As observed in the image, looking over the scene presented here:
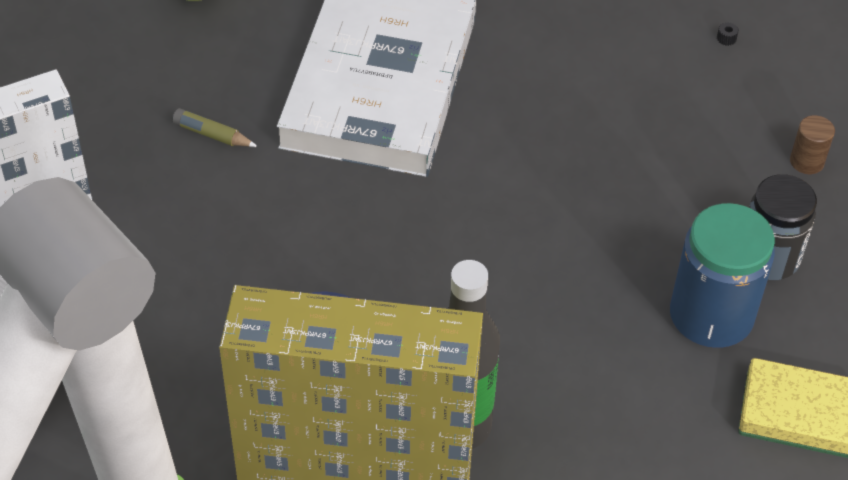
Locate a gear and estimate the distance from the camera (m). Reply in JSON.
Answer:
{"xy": [727, 34], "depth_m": 1.864}

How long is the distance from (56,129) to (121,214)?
5.65 inches

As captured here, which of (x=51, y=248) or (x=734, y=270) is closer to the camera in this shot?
(x=51, y=248)

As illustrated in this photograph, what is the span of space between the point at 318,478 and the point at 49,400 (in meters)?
0.445

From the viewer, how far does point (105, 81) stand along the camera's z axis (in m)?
1.823

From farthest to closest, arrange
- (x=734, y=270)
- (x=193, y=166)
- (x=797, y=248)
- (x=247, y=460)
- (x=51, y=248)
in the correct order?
(x=193, y=166), (x=797, y=248), (x=734, y=270), (x=247, y=460), (x=51, y=248)

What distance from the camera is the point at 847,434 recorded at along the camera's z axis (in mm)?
1541

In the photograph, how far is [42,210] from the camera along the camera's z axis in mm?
964

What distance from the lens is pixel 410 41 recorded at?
182.0cm

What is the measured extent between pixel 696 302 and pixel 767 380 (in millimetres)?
97

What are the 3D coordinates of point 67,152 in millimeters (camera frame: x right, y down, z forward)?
(-342, -84, 1630)

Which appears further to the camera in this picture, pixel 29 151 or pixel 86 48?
pixel 86 48

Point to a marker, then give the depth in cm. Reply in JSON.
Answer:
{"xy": [210, 128], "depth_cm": 176.4}

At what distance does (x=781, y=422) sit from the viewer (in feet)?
5.076

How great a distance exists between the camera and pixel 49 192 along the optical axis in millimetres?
973

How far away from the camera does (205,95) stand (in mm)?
1814

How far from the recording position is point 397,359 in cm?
126.8

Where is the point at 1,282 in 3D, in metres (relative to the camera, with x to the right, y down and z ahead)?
(-0.409, 0.041, 1.645)

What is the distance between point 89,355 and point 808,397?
783 millimetres
